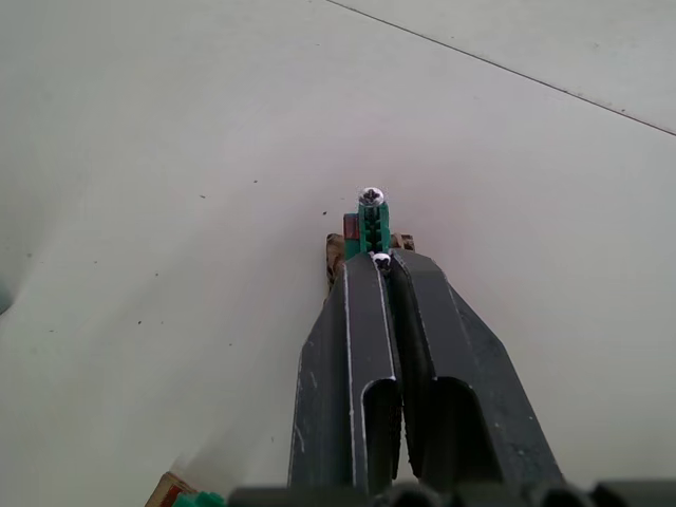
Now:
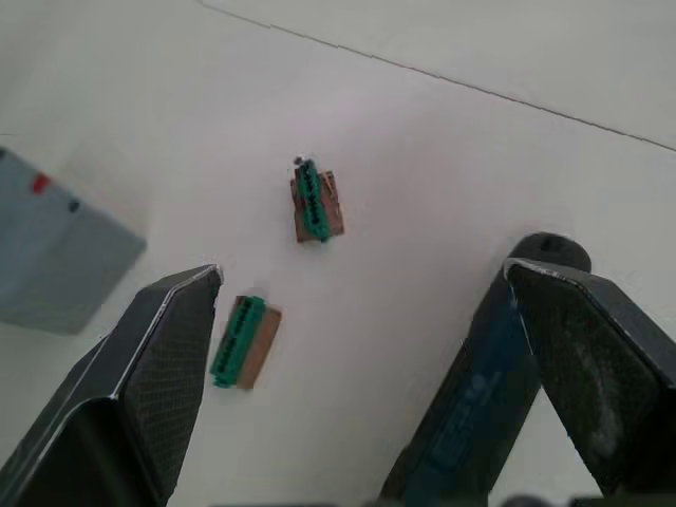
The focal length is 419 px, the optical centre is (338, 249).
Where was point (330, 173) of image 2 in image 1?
moved
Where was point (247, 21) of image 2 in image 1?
out of view
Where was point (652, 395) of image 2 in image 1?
on the gripper
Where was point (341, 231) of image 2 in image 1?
moved
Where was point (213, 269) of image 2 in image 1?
on the gripper
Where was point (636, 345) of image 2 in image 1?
on the gripper
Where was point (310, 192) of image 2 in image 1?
moved
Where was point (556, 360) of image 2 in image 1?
on the gripper
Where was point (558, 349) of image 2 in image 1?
on the gripper
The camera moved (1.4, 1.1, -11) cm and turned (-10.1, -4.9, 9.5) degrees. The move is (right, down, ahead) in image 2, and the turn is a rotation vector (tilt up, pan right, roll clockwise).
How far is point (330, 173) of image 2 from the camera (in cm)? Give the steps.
In image 1: it moved, so can't triangulate
Estimated depth ~ 21.5 cm
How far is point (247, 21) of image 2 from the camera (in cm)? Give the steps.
In image 1: out of view, so can't triangulate
Estimated depth ~ 29.4 cm
